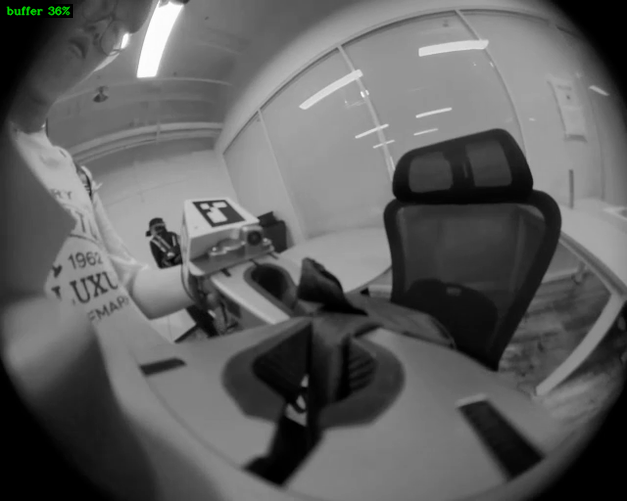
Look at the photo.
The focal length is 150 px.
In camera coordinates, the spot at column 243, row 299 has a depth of 114 mm.
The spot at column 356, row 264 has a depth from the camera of 701 mm.
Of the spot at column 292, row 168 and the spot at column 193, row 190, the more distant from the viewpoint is the spot at column 193, row 190.
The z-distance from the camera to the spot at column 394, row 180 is 374 mm.
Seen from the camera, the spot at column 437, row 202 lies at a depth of 351 mm.
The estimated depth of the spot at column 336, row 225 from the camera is 1408 mm.
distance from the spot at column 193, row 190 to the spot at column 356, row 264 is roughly 2490 mm
